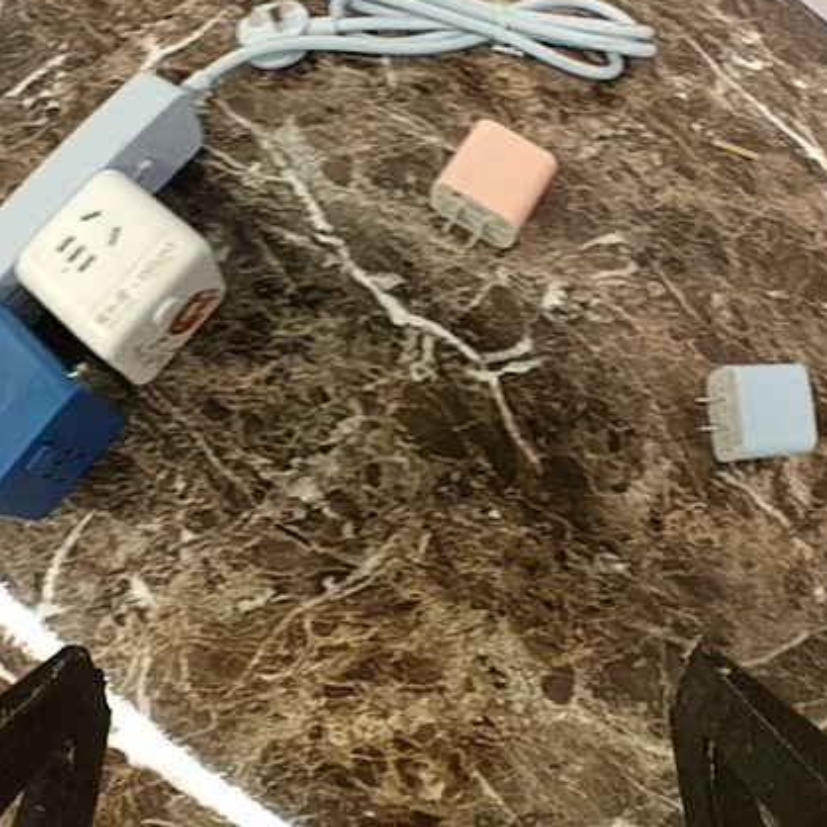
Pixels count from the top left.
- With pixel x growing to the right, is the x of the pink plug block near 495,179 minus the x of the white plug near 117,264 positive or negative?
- Positive.
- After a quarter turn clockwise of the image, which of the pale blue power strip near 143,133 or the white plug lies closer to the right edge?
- The pale blue power strip.
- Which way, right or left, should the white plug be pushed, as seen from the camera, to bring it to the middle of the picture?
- Right.
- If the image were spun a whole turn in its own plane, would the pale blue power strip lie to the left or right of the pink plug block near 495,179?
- Left.
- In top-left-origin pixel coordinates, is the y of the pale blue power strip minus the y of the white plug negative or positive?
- Negative.
